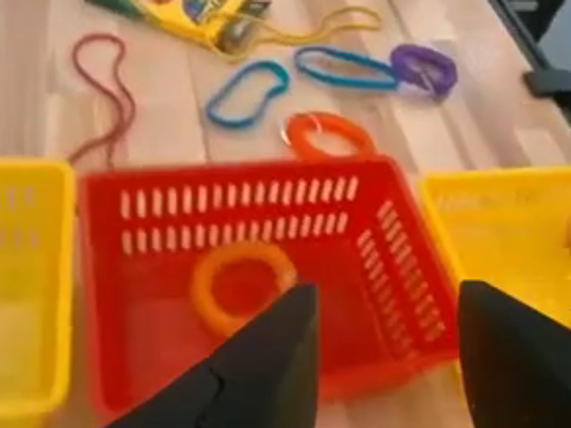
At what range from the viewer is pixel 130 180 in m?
0.29

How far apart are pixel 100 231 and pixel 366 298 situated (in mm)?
136

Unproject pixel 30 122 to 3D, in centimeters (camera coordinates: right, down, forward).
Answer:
(-14.4, -5.2, 37.1)

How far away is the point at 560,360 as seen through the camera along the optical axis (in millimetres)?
72

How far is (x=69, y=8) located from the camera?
17.31 inches

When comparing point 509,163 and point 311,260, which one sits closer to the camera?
point 311,260

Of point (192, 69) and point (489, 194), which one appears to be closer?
point (489, 194)

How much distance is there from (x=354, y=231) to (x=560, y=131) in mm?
210

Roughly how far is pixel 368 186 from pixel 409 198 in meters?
0.03

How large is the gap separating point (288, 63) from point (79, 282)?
217 millimetres

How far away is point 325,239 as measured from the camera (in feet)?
1.14

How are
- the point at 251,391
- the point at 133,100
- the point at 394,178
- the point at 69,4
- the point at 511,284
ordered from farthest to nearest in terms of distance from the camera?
the point at 69,4
the point at 133,100
the point at 511,284
the point at 394,178
the point at 251,391

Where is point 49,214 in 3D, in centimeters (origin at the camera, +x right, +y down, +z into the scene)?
(-10.5, 0.0, 29.5)

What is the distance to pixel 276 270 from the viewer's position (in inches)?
12.65

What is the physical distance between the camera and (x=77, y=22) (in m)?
0.43

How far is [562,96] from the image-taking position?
477 mm

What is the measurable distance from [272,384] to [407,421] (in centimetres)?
24.7

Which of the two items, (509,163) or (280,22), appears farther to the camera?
(280,22)

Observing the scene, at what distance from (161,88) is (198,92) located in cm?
2.3

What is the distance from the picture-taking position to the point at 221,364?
75 mm

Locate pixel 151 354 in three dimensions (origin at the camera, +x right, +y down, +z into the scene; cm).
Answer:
(-6.0, 6.4, 29.4)

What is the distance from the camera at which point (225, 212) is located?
315mm

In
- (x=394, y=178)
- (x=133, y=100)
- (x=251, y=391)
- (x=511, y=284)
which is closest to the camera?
(x=251, y=391)
